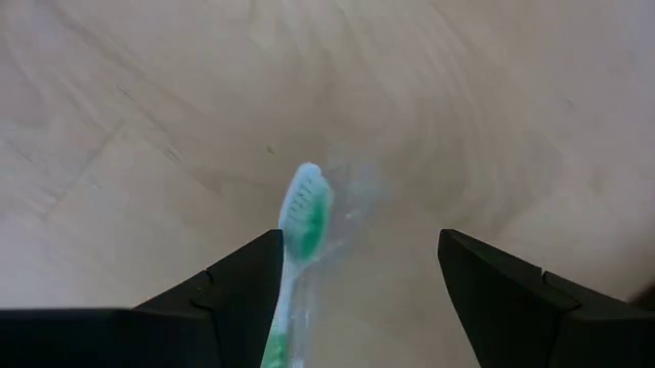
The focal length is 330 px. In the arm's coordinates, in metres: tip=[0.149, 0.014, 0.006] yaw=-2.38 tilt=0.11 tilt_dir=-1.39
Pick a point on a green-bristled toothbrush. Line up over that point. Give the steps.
Green-bristled toothbrush: pixel (305, 210)
Where the gripper would land: (354, 223)
Offset right in the image ≈ -0.019 m
Offset up in the image ≈ 0.007 m
Image right, in the arm's axes = (cos(yaw), sin(yaw)) = (cos(-2.38), sin(-2.38)) = (-0.724, -0.690)
Image up, in the arm's axes = (-sin(yaw), cos(yaw)) = (0.690, -0.724)
Move = offset right × image right + offset up × image up = -0.019 × (-0.724, -0.690) + 0.007 × (0.690, -0.724) = (0.019, 0.008) m
New position = tip + move = (0.149, 0.014) + (0.019, 0.008) = (0.168, 0.022) m
Length of the move = √(0.019² + 0.008²) = 0.021 m
Lined up before the move (within 0.02 m)? 0.021 ≥ 0.02, so no
